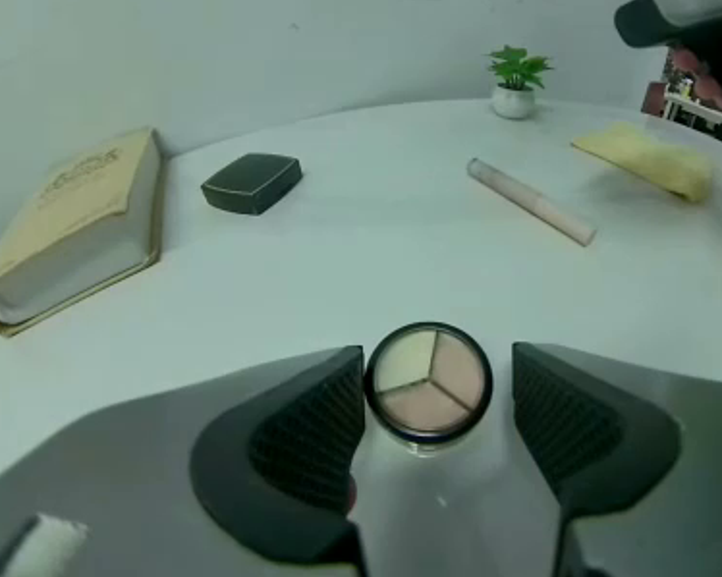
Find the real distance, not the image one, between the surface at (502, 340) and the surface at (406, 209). about 4.8 inches
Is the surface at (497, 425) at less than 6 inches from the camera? yes
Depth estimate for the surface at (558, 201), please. about 7.5 inches
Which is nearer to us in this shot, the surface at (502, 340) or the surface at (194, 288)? the surface at (502, 340)
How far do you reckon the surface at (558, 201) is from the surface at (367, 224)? about 6.2 inches
